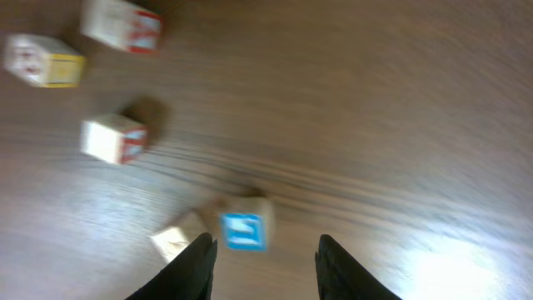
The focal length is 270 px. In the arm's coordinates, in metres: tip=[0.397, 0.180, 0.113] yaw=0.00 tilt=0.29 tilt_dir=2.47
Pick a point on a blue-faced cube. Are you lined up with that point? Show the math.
Blue-faced cube: at (246, 220)
Where the gripper would land: (301, 156)
Error right in the image ~ -0.034 m
Error up in the image ~ -0.041 m
Image right, in the arm's axes = (cos(yaw), sin(yaw)) = (cos(0.00), sin(0.00)) = (1.000, 0.000)
Image up, in the arm's axes = (-sin(yaw), cos(yaw)) = (0.000, 1.000)
Move = error right * image right + error up * image up = -0.034 * (1.000, 0.000) + (-0.041) * (0.000, 1.000) = (-0.034, -0.041) m
Goal = tip + move = (0.397, 0.180) + (-0.034, -0.041) = (0.363, 0.139) m
Distance to move = sqrt((-0.034)**2 + (-0.041)**2) = 0.053 m
Lined up (within 0.02 m)? 0.053 >= 0.02, so no
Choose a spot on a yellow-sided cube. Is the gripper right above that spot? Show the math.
Yellow-sided cube: at (45, 62)
Where the gripper would land: (301, 156)
Error right in the image ~ -0.197 m
Error up in the image ~ 0.071 m
Image right, in the arm's axes = (cos(yaw), sin(yaw)) = (cos(0.00), sin(0.00)) = (1.000, 0.000)
Image up, in the arm's axes = (-sin(yaw), cos(yaw)) = (0.000, 1.000)
Move = error right * image right + error up * image up = -0.197 * (1.000, 0.000) + 0.071 * (0.000, 1.000) = (-0.197, 0.071) m
Goal = tip + move = (0.397, 0.180) + (-0.197, 0.071) = (0.200, 0.251) m
Distance to move = sqrt((-0.197)**2 + 0.071**2) = 0.209 m
Lined up (within 0.02 m)? 0.209 >= 0.02, so no
